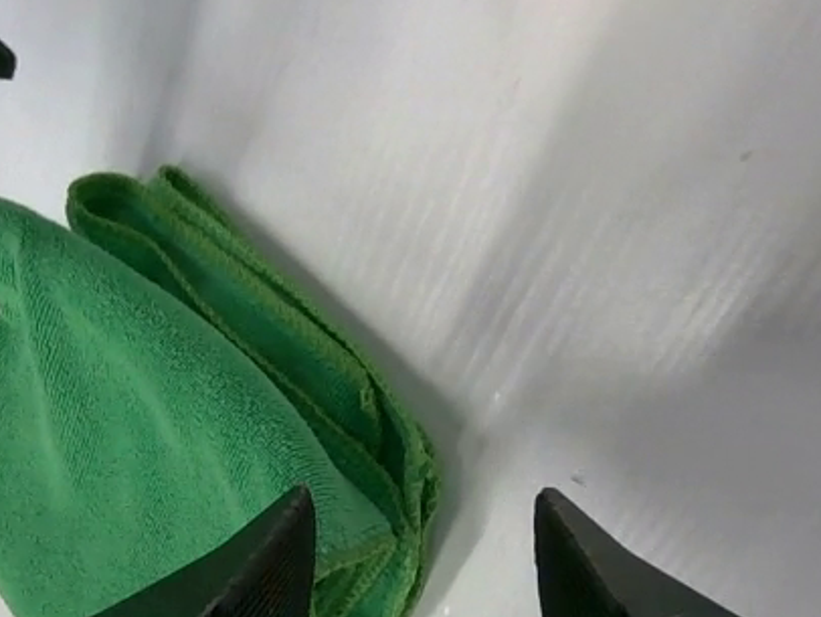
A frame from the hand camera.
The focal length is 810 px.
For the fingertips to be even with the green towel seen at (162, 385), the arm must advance 5.0 cm.
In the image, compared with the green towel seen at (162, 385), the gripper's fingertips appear lower.
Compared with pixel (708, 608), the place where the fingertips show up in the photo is higher.
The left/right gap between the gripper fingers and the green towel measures 6.7 cm left.
